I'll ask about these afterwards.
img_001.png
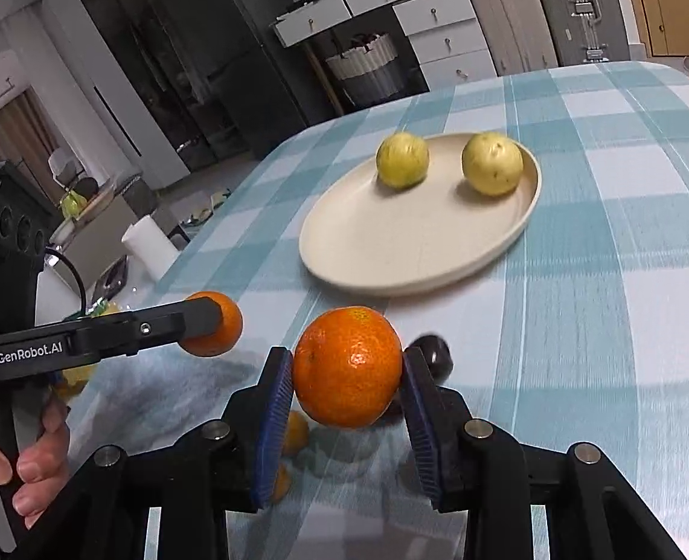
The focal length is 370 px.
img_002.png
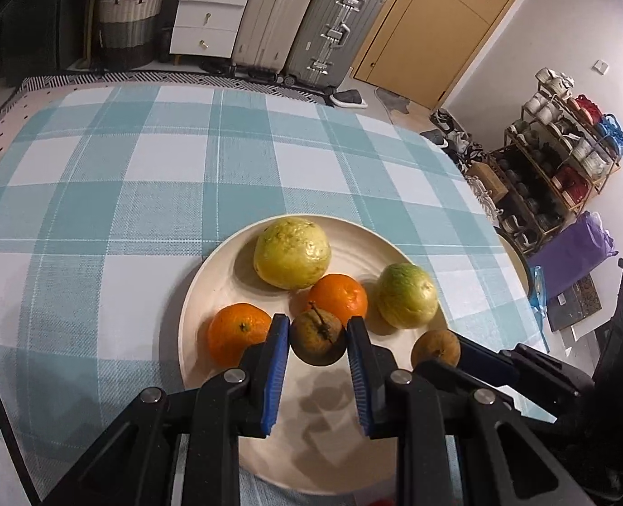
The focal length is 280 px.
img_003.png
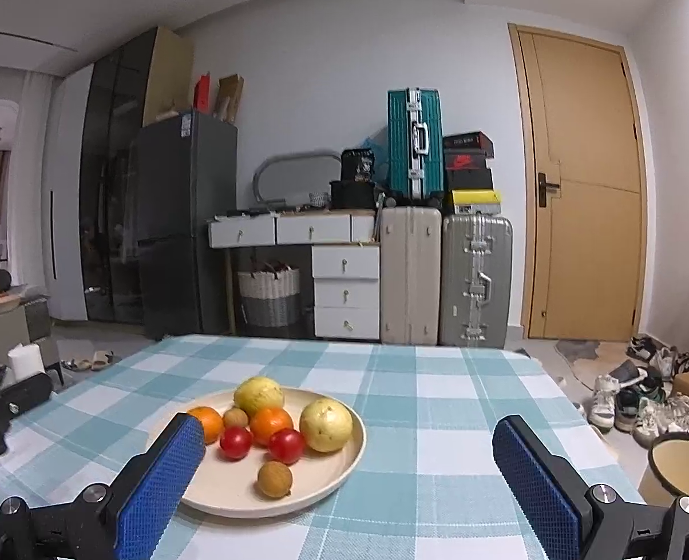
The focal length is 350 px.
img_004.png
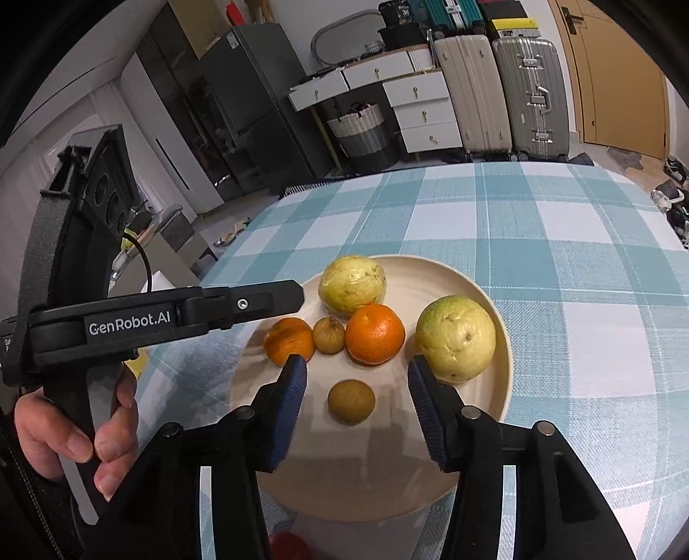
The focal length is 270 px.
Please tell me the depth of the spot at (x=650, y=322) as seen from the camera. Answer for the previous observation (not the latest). 171.1 cm.
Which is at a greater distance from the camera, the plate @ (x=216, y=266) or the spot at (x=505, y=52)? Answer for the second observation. The spot at (x=505, y=52).
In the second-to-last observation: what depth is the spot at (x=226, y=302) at 217.0 cm.
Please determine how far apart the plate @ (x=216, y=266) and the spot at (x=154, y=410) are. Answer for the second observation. 11.6 cm.
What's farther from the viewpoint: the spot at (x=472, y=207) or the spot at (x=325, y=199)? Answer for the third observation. The spot at (x=325, y=199).
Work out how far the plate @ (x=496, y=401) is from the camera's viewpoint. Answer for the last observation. 12.0 cm.
